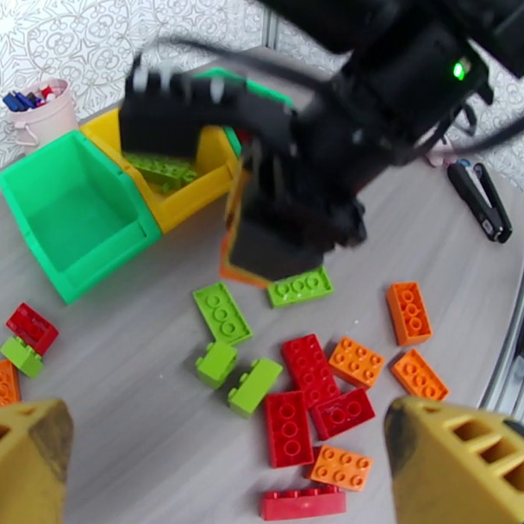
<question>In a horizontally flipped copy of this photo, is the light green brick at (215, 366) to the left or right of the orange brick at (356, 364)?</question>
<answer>right</answer>
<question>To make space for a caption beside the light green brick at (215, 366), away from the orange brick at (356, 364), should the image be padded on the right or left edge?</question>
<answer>left</answer>
